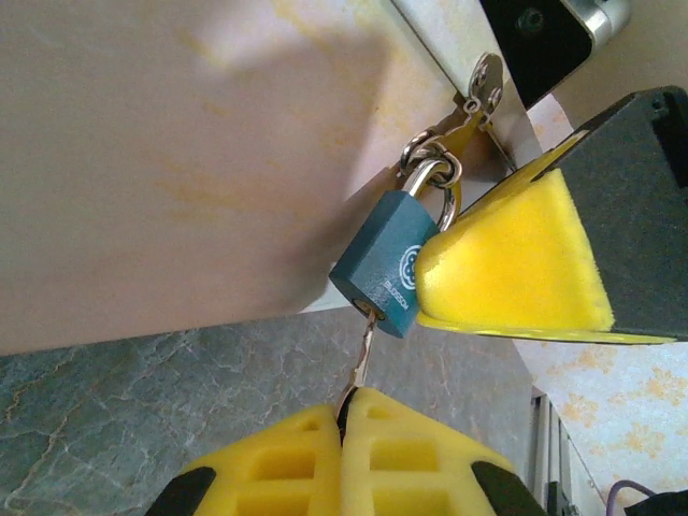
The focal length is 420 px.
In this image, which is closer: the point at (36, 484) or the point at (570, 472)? Should be the point at (36, 484).
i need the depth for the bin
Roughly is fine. This photo doesn't show any bin.
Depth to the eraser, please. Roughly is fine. The camera can't see the eraser from here.
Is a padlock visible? Yep
